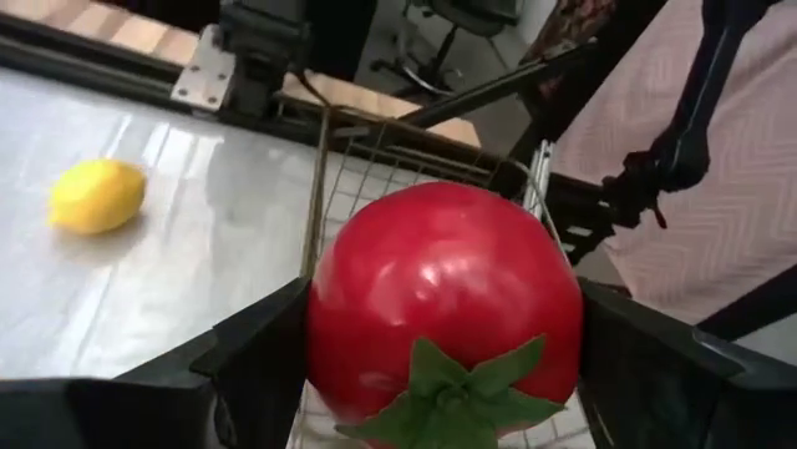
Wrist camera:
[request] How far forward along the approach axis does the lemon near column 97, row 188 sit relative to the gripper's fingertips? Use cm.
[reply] 19.6 cm
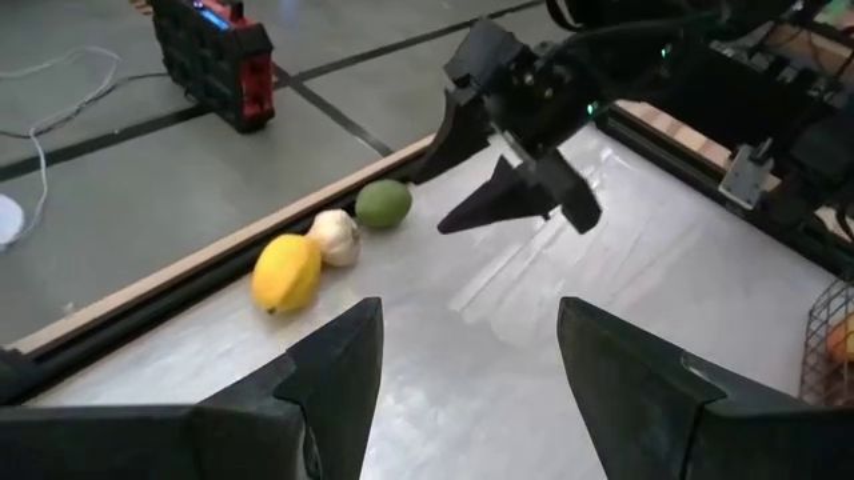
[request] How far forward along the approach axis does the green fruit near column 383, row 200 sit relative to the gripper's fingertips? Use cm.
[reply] 29.8 cm
